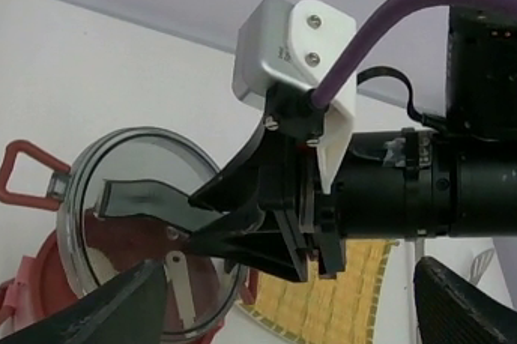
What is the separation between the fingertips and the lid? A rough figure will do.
Distance from the claw tips to the lid is estimated at 254 millimetres.

